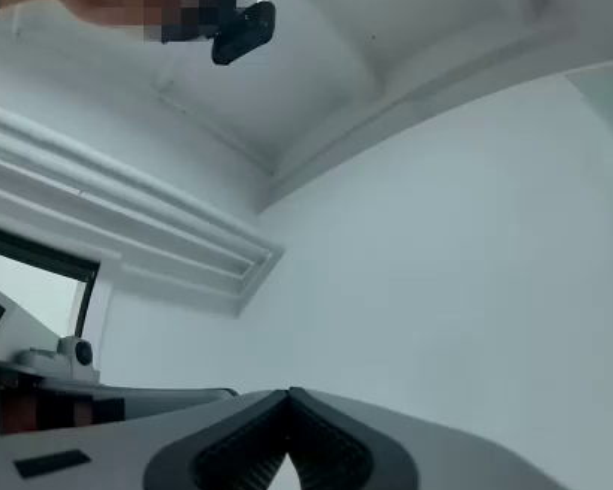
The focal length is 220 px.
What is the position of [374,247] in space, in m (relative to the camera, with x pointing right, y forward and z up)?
(0.341, 1.122, -0.007)

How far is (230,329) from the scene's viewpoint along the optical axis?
1.572 m

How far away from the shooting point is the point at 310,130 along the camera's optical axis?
7.116 feet

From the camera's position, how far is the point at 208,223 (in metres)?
1.314

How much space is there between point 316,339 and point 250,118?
6.530 ft

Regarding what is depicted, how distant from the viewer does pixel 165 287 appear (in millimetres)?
1305

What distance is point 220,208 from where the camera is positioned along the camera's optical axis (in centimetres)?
180.3

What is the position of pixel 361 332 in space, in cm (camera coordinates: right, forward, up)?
(25.8, 98.5, -40.1)

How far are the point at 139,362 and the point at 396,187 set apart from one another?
5.804 ft

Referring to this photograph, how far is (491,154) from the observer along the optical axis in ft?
2.870

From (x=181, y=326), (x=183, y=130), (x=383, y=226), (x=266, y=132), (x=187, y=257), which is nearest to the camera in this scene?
(x=383, y=226)

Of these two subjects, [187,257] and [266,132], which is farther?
[266,132]

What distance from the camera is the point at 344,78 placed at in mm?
1619

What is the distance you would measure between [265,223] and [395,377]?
149.8 cm

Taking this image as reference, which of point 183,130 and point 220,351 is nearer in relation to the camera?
point 220,351

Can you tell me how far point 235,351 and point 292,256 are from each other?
2.761 ft

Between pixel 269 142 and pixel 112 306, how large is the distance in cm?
198.7

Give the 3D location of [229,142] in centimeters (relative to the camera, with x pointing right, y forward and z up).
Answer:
(-72.8, 208.3, 101.0)

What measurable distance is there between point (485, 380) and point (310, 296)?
0.929 m

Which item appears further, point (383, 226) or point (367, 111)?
point (367, 111)

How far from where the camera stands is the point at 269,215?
1907 millimetres

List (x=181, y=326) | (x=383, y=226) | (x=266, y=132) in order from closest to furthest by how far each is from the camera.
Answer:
1. (x=383, y=226)
2. (x=181, y=326)
3. (x=266, y=132)

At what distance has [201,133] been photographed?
1.876 metres
